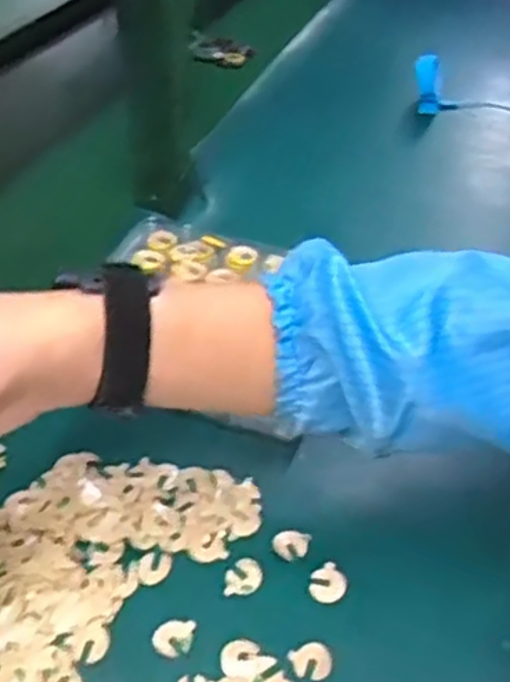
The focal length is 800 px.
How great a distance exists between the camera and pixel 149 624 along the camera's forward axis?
16.83 inches

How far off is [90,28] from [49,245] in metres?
0.384

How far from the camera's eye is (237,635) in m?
0.423

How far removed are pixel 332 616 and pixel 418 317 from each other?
16.9 centimetres

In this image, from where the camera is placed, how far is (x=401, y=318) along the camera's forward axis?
1.190 feet

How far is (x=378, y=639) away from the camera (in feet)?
1.393

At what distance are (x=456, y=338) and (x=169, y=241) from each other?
0.942ft

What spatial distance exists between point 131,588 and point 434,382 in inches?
7.76

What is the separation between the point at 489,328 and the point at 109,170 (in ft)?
1.231

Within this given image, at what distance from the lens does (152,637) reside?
42.2cm

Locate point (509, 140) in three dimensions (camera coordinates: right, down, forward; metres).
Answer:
(0.270, -0.213, 0.813)

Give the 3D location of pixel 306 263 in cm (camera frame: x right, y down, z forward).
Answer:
(2.5, -3.8, 37.5)

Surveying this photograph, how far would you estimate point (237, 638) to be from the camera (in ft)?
1.386

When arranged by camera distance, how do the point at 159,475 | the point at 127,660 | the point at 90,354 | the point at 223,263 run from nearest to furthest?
the point at 90,354 → the point at 127,660 → the point at 159,475 → the point at 223,263

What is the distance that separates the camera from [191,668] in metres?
0.413

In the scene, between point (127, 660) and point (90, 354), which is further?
point (127, 660)

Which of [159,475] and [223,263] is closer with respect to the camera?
[159,475]

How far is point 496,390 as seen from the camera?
14.65 inches

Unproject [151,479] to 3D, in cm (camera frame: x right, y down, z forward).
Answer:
(-6.0, 7.7, 48.7)

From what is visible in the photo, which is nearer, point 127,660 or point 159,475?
point 127,660

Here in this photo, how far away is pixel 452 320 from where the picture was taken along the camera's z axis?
365 millimetres

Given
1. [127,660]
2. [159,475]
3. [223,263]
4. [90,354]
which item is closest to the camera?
[90,354]

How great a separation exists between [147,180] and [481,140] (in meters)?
0.379
